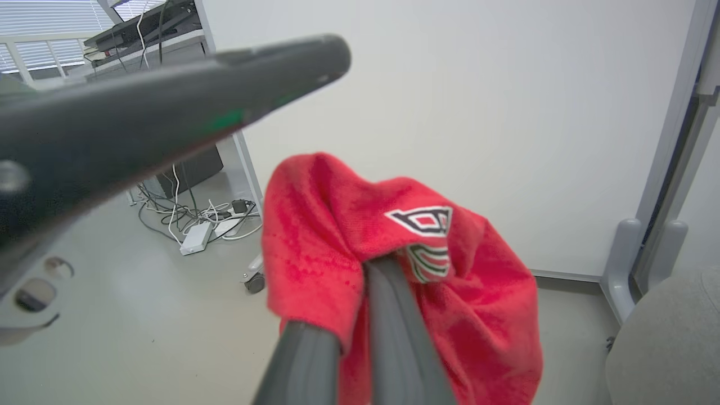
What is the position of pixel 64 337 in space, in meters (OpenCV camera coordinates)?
(-0.938, 0.437, 0.827)

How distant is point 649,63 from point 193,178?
2.325m

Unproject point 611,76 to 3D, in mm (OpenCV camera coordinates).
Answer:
(445, -218, 456)

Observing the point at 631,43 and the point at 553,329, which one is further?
the point at 553,329

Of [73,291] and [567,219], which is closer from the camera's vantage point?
[567,219]

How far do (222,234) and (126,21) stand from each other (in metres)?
0.892

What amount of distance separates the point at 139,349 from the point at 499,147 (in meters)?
1.075

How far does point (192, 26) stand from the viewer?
913mm

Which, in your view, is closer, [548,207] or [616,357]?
[616,357]

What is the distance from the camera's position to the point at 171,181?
5.746 ft

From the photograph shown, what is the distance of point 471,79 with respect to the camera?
1.772 feet

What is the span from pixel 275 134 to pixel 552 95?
0.660 m

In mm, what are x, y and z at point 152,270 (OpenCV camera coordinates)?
(-819, 277, 1081)

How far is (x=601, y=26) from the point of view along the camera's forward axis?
16.95 inches

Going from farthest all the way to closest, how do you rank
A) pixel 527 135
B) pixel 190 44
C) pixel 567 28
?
pixel 190 44, pixel 527 135, pixel 567 28

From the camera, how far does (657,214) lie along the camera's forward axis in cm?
53.4

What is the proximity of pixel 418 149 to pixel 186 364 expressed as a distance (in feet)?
2.597

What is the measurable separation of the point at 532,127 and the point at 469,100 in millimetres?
137

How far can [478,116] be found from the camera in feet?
1.862

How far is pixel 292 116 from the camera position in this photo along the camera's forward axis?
2.401ft

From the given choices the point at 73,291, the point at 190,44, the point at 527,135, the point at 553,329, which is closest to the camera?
the point at 527,135

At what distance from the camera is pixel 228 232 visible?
1.249 metres

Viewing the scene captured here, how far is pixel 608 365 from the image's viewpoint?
0.410 meters
